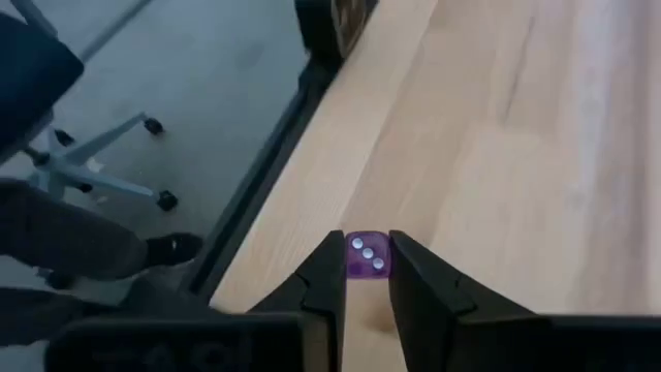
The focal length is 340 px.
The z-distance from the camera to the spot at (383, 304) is 160 mm.
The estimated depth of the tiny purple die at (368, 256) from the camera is 104 mm.
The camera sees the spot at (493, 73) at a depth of 217 mm.
